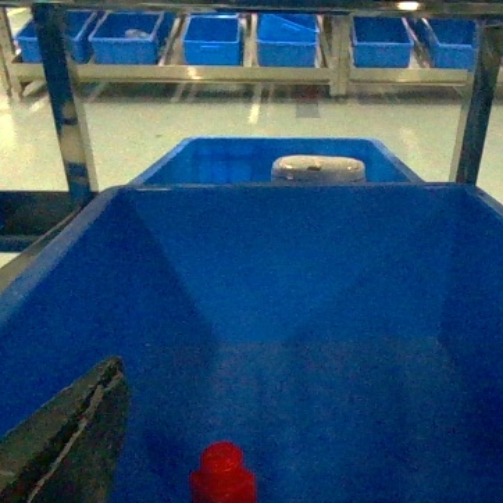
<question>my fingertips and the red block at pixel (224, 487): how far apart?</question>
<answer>27.9 centimetres</answer>
